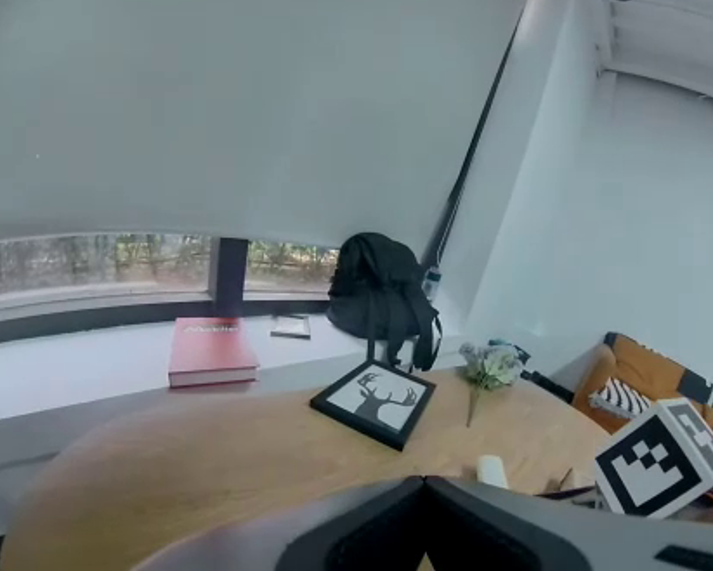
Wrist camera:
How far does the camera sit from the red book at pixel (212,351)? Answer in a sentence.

The picture puts the red book at pixel (212,351) at a depth of 20.1in.

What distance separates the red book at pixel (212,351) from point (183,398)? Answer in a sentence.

The actual distance between the red book at pixel (212,351) and point (183,398) is close to 4.4in.

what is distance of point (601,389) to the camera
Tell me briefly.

The distance between the lens and point (601,389) is 33.8in.

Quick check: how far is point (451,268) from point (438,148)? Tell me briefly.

Measured point to point, point (451,268) and point (438,148) are 20.7in apart.

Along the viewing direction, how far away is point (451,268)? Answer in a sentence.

Seen from the camera, point (451,268) lies at a depth of 47.2in.

